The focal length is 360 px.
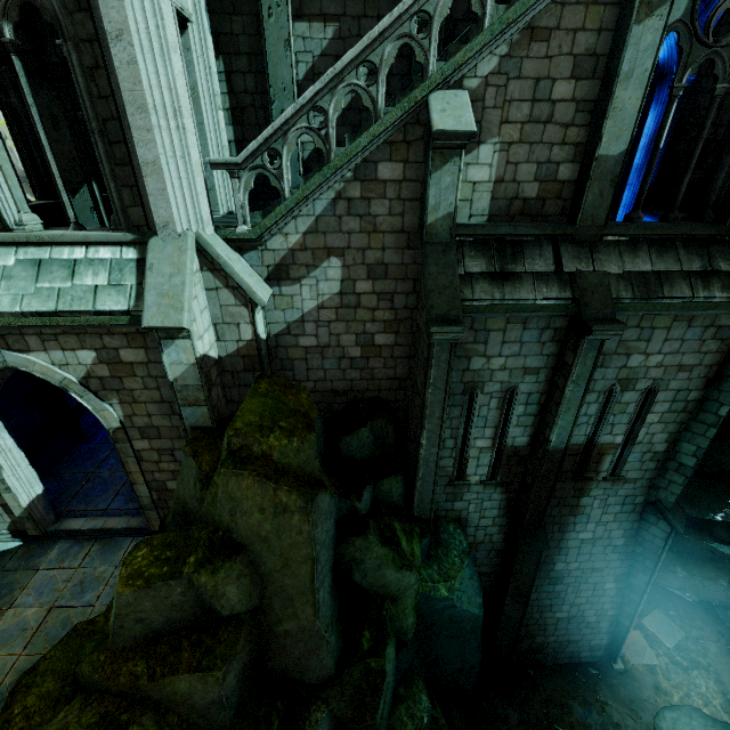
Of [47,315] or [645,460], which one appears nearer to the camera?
[47,315]

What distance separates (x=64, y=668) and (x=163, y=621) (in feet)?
5.76

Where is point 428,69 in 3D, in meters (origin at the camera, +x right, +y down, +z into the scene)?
(1.11, -5.17, 6.38)

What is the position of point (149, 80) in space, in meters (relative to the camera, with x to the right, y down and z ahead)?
(-3.32, -4.40, 5.64)

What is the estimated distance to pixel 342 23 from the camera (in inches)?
315

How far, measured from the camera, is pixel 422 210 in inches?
293

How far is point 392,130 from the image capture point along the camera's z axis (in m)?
6.86

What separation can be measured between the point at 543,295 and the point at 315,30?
301 inches

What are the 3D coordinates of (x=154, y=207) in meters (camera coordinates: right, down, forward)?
(-3.70, -2.78, 6.42)

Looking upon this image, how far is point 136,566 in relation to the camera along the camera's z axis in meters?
5.74

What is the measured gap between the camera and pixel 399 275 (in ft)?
27.0

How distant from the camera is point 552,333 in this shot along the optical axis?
7973 mm

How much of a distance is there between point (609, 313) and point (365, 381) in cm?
556

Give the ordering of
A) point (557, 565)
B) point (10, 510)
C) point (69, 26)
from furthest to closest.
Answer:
point (557, 565) > point (10, 510) > point (69, 26)

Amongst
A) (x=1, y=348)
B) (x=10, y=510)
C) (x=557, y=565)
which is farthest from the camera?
(x=557, y=565)

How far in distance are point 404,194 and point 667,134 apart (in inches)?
295

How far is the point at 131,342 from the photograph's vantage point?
23.7 ft

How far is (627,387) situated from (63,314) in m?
12.1

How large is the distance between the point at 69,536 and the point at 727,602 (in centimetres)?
2316

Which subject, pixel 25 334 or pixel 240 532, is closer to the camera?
pixel 240 532

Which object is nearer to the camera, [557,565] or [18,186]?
[18,186]

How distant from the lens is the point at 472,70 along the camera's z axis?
6.50 m

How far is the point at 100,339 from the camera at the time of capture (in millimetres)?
7176
